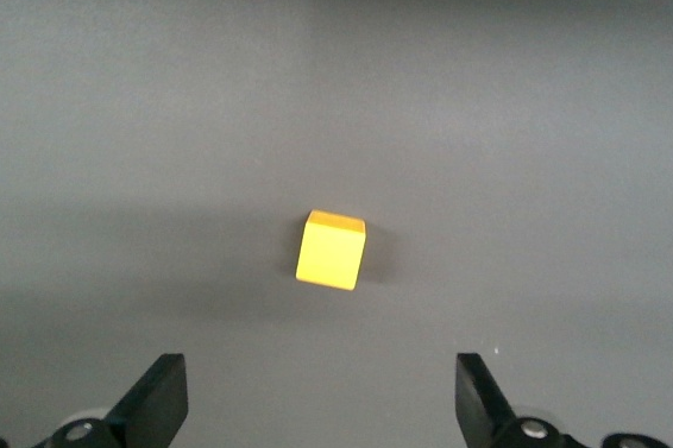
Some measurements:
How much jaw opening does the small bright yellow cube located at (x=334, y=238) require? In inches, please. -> 1.9 in
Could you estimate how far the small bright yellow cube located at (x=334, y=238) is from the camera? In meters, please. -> 0.375 m
